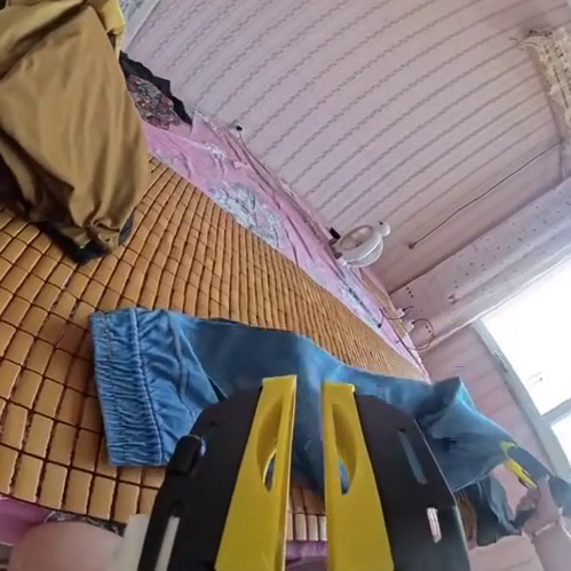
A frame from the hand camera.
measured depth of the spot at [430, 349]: 2.32 meters
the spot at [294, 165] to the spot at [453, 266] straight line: 1.53 meters
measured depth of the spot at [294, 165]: 2.17 meters
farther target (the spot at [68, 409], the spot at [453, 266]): the spot at [453, 266]
